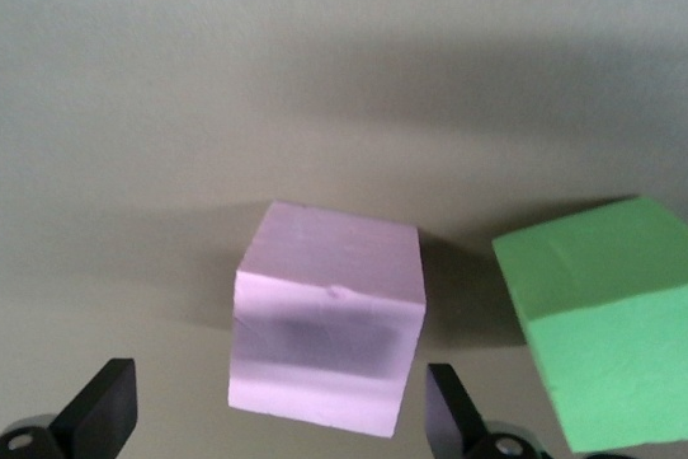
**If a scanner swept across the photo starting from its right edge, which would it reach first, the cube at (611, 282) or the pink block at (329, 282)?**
the cube

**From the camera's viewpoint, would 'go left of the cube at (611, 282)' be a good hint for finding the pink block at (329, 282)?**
yes

